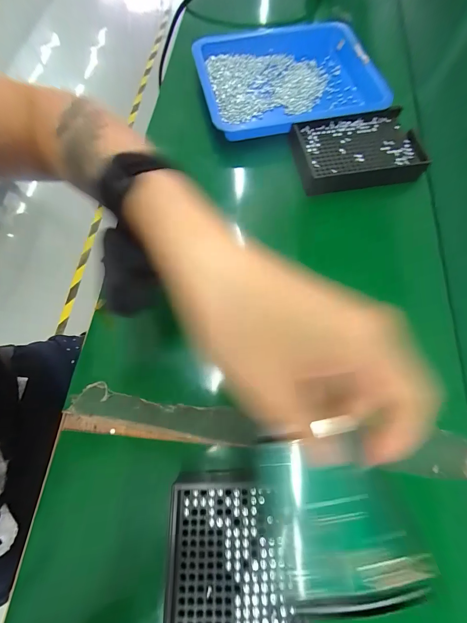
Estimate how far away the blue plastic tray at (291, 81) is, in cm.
33.0
